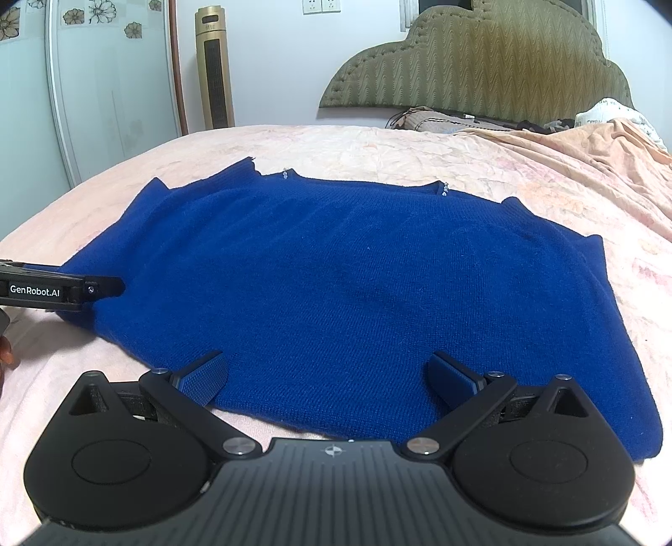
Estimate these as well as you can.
[request] In this picture, how far from the camera is the surface at (x=486, y=58) (m)?
[reply] About 1.032 m.
[request] In this picture, how far from the camera is the blue sweater at (x=345, y=286) (m)?
[reply] About 0.183 m.
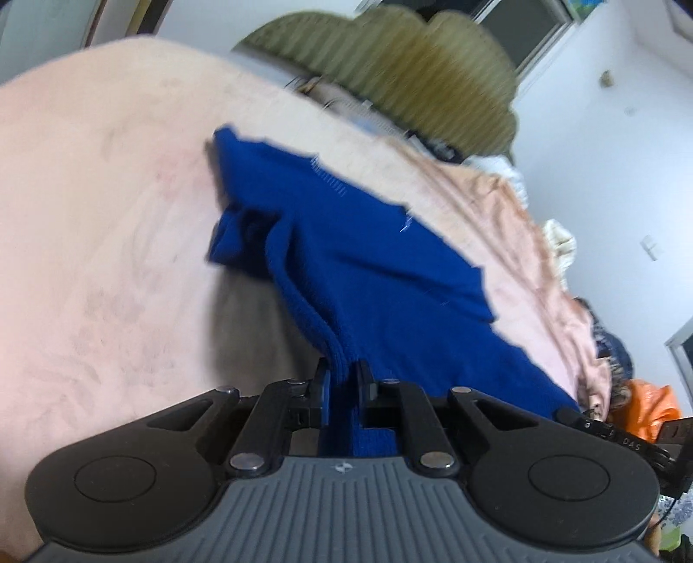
[request] In this picture, how far from the camera is the pink bedspread at (x=108, y=243) (m)?
[reply] About 0.185 m.
[request] In this picture, how far from the camera is the olive ribbed headboard at (x=416, y=74) (m)?
[reply] About 1.399 m.
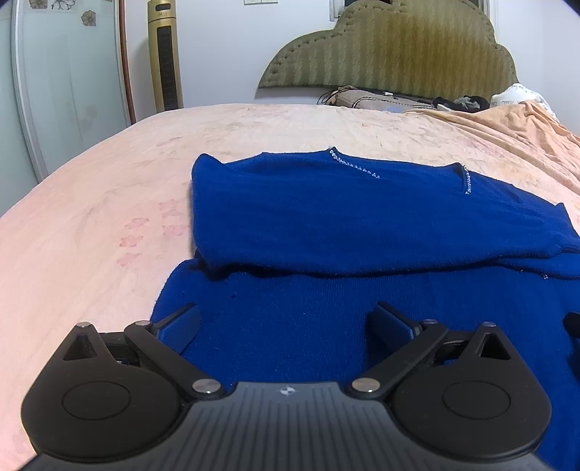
[request] In this picture, how far from the camera is the white wall at (x=225, y=50) (m)?
[reply] About 1.107 m.
[request] In this picture, how far from the camera is the blue knitted sweater at (x=326, y=224) (m)?
[reply] About 0.194 m.
